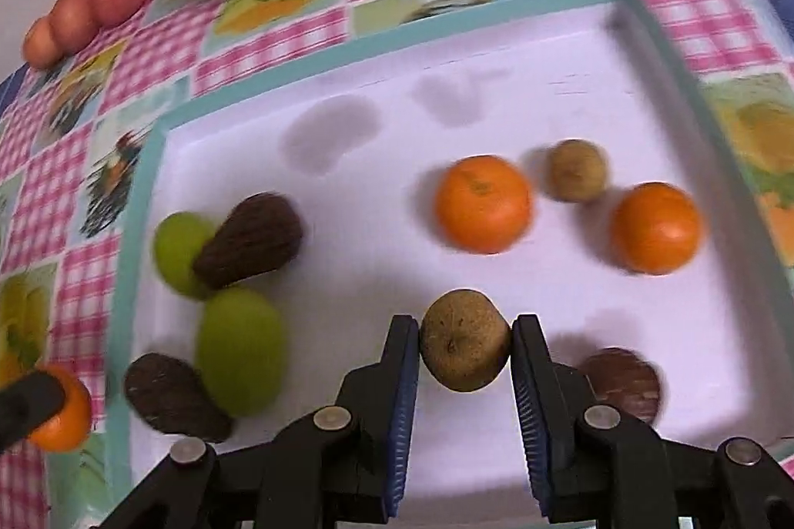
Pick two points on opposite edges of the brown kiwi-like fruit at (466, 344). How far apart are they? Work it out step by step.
Real size: about 2.5 cm
Edge pixels: (433, 302), (494, 379)
Apparent size = sqrt((494 - 433)^2 + (379 - 302)^2) = 98 px
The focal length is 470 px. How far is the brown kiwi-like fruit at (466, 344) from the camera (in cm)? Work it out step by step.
Depth = focal length * real size / apparent size = 470 * 2.5 / 98 = 12.0 cm
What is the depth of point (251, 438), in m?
0.17
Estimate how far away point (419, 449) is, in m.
0.16
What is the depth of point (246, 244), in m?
0.18
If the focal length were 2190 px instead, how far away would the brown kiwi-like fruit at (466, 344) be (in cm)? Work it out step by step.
Depth = focal length * real size / apparent size = 2190 * 2.5 / 98 = 55.9 cm
